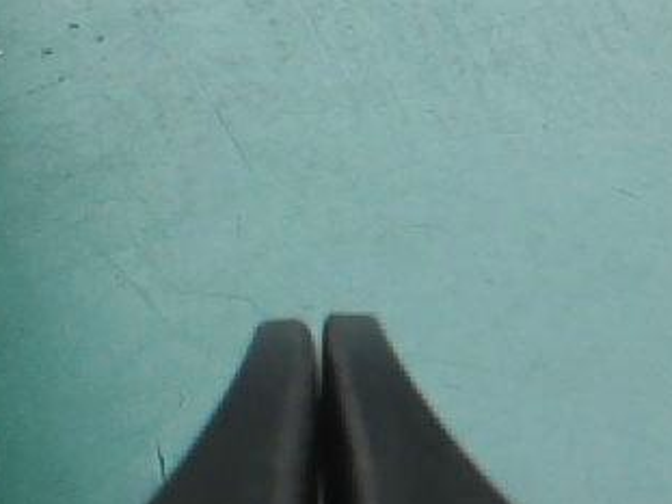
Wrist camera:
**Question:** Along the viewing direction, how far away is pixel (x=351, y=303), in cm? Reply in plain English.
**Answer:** From the lens, pixel (x=351, y=303) is about 24.4 centimetres away.

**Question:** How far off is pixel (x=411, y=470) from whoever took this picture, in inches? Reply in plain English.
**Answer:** Measured from the camera, pixel (x=411, y=470) is 3.4 inches away.

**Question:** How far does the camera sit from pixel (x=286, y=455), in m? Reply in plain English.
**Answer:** Measured from the camera, pixel (x=286, y=455) is 0.090 metres away.

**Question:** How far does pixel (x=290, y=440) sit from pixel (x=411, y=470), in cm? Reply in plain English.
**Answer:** Between pixel (x=411, y=470) and pixel (x=290, y=440), the distance is 1.1 centimetres.

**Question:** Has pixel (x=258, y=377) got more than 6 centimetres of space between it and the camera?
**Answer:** yes

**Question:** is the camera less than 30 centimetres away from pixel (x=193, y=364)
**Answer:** yes

